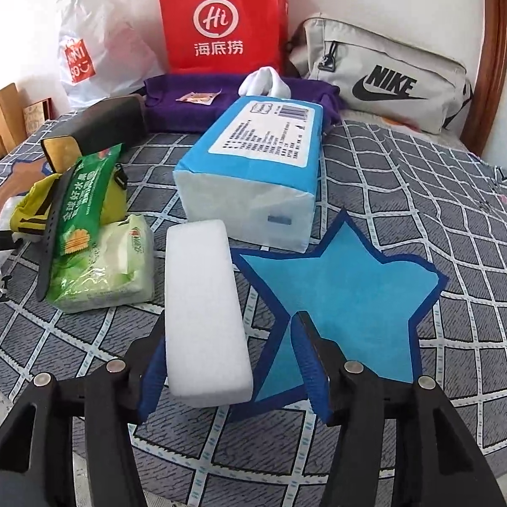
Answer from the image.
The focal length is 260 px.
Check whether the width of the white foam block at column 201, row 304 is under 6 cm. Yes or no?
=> Yes
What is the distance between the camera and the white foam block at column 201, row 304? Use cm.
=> Approx. 10.3 cm
